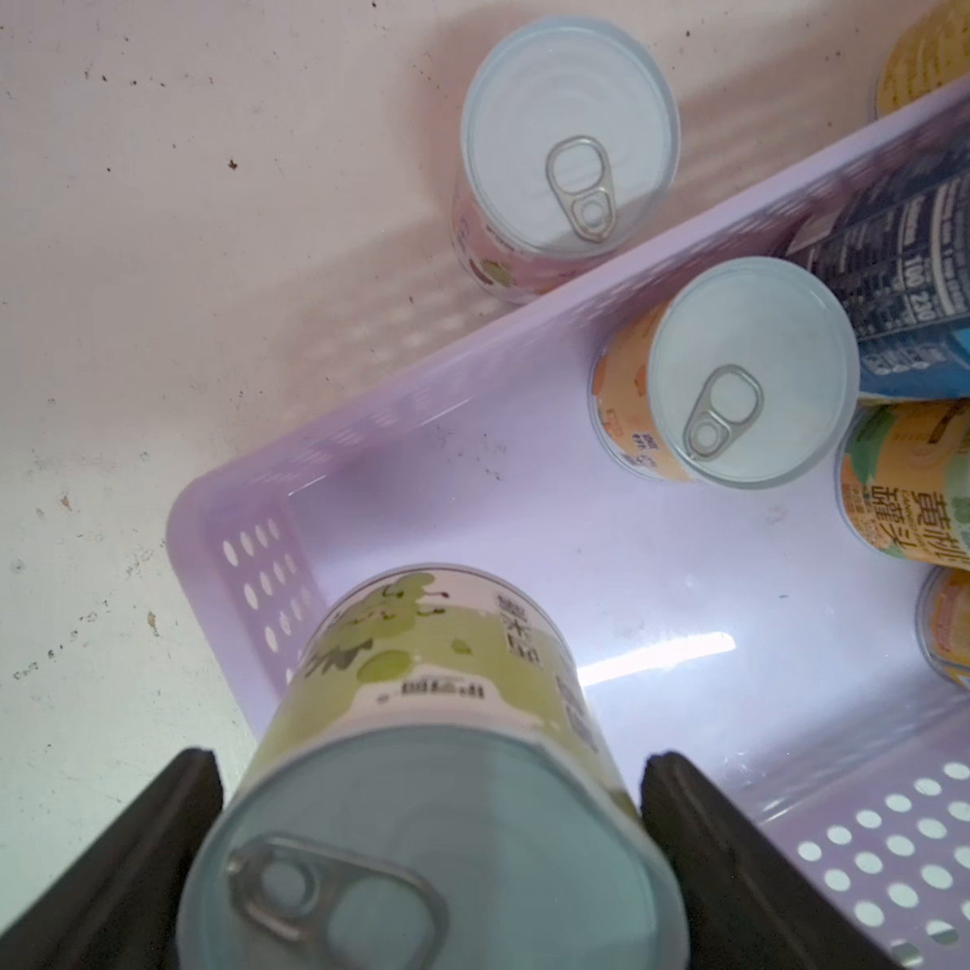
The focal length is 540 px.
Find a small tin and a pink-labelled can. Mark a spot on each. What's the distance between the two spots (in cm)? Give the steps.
Small tin: pixel (723, 381), depth ≈ 18.8 cm
Pink-labelled can: pixel (571, 132), depth ≈ 18.4 cm
Difference across the image ≈ 9.5 cm
Depth difference = 18.8 - 18.4 = 0.4 cm
Straight-line distance = √(difference across the image² + depth difference²) = √(9.5² + 0.4²) = 9.5 cm
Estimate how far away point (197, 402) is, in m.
0.241
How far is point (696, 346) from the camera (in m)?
0.186
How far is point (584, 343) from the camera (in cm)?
24.3
